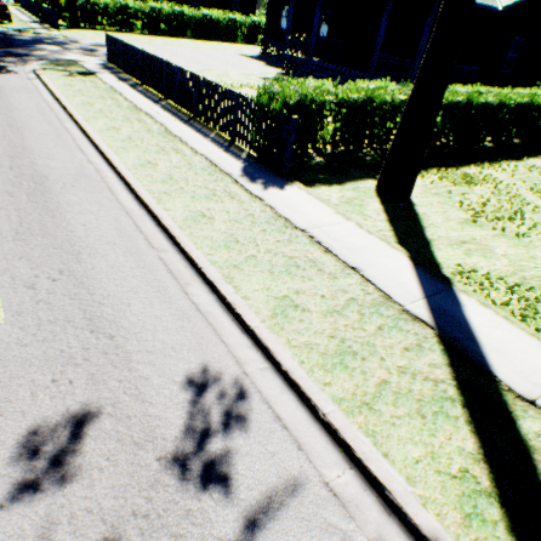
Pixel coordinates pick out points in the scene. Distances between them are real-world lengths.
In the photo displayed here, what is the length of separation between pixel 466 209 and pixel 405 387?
247 inches

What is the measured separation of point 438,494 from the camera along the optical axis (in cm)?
316

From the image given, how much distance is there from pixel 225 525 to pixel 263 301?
262 centimetres

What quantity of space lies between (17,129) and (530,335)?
37.2ft

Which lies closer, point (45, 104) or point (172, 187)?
point (172, 187)

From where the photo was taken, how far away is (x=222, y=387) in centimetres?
386

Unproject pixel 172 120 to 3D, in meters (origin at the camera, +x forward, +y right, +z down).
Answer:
(11.62, -2.93, -4.45)

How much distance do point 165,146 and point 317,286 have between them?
6.19 metres

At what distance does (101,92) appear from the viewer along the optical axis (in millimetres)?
13330

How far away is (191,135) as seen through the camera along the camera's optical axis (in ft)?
34.9

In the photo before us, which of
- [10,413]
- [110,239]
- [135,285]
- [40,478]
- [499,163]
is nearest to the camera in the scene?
[40,478]

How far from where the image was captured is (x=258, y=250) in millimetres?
6002

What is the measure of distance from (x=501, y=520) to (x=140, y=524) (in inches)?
110

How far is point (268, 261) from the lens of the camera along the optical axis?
18.9 ft

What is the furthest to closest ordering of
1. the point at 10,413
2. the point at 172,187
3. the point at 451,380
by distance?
the point at 172,187 → the point at 451,380 → the point at 10,413

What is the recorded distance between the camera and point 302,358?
421cm

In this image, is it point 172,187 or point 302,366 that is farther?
point 172,187

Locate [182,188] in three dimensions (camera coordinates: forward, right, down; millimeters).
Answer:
(7548, -1725, -1584)

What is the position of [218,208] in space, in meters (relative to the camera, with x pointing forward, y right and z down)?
(7.06, -0.95, -1.12)

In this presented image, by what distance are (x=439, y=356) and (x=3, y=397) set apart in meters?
4.55

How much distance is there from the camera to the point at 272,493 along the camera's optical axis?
3.07m

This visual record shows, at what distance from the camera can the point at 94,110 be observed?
11.3 meters

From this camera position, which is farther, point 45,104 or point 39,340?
point 45,104
